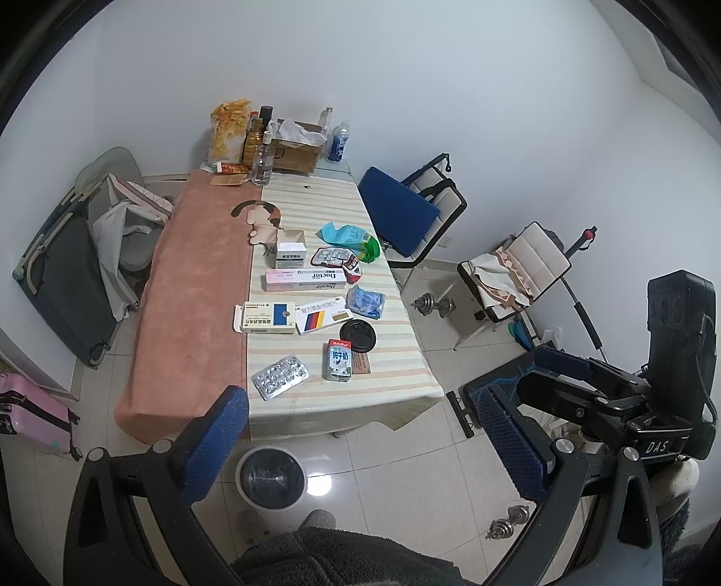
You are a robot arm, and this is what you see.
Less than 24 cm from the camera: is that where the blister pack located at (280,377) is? no
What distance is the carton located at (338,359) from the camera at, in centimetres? ~57.4 cm
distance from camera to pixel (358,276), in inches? ~29.9 in
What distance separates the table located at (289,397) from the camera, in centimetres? ~52.0 cm
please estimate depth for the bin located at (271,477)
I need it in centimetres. ~89.5 cm
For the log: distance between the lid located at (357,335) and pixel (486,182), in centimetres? ~141.2 cm
